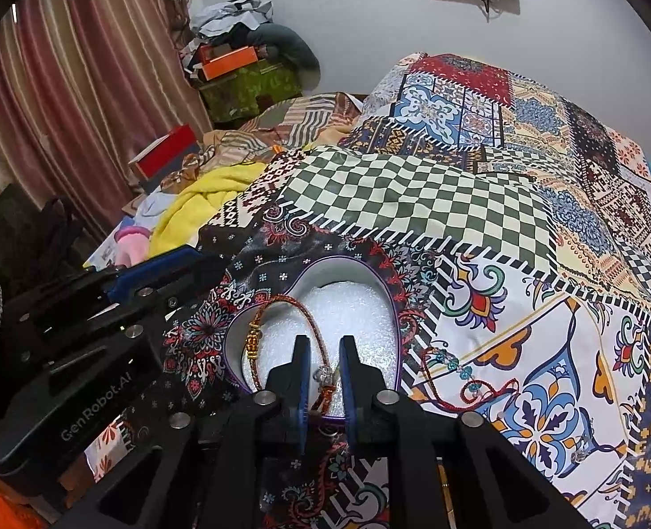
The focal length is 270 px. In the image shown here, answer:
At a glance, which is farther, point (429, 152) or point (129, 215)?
point (129, 215)

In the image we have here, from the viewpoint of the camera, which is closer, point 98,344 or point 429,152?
point 98,344

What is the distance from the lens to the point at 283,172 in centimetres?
32.2

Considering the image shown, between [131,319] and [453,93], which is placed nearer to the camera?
[131,319]

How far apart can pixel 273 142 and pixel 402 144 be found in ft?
1.73

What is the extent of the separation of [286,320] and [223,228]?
0.463 feet

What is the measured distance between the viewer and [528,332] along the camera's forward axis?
133mm

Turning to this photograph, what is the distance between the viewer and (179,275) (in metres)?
0.12

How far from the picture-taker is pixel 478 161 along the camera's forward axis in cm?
33.1

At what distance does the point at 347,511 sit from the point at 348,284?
137 millimetres

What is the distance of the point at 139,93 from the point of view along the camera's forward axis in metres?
1.10

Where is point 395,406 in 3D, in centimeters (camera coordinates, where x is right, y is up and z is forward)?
(2.1, -4.2, 7.2)

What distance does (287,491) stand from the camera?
0.357 ft

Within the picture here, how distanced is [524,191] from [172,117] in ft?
5.82

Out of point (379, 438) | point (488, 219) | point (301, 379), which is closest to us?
point (379, 438)

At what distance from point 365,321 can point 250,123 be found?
1.05 metres

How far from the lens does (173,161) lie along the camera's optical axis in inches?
35.91

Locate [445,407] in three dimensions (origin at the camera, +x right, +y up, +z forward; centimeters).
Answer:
(7.0, -8.1, 13.1)

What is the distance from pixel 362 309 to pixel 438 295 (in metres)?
0.06

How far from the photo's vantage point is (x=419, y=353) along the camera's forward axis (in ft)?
0.51

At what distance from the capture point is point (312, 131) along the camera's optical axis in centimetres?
81.3

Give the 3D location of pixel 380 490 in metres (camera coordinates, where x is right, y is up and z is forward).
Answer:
(0.030, -0.119, 0.107)

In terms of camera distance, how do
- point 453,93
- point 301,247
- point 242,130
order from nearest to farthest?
point 301,247
point 453,93
point 242,130
